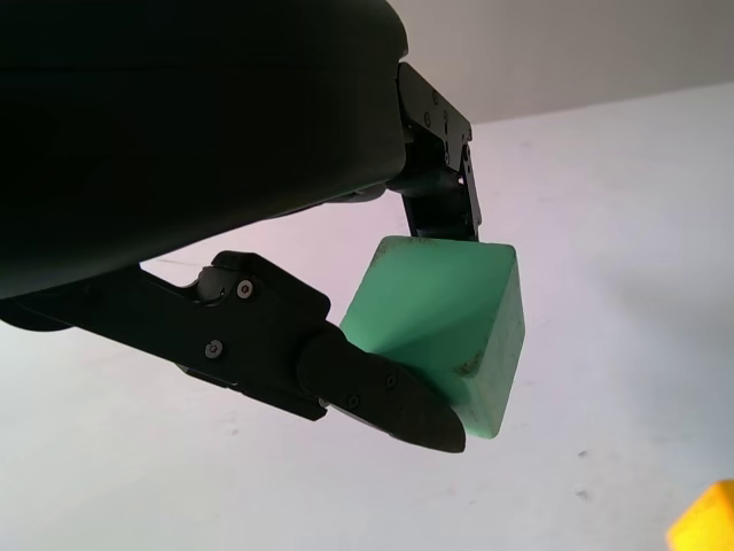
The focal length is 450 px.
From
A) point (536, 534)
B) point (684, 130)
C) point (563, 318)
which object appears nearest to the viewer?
point (536, 534)

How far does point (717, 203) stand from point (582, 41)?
0.209 meters

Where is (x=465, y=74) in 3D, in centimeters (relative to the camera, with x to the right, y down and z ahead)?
(10.4, -20.7, 47.2)

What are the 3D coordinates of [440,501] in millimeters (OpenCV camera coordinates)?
(41, 127, 247)

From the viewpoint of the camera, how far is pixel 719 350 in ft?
0.944

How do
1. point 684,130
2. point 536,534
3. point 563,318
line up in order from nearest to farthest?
1. point 536,534
2. point 563,318
3. point 684,130

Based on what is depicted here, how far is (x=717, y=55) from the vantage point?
47.4 centimetres

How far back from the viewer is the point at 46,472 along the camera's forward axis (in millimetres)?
294

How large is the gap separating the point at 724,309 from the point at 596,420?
5.24 inches

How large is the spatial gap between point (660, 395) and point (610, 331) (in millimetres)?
50

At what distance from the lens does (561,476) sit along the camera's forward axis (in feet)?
0.810

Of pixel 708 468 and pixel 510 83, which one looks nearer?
pixel 708 468

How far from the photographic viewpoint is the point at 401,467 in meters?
0.262

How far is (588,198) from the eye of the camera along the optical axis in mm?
401

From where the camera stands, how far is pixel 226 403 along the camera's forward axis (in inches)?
12.14

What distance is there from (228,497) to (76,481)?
0.352ft

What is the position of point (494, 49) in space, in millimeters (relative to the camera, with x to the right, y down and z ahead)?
(131, -226, 457)

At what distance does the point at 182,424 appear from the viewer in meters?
0.302

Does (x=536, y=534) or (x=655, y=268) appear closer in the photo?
(x=536, y=534)

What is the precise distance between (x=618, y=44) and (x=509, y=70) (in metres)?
0.112

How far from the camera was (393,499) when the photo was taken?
0.251m

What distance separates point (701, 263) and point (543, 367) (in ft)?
0.525

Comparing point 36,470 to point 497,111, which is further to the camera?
point 497,111
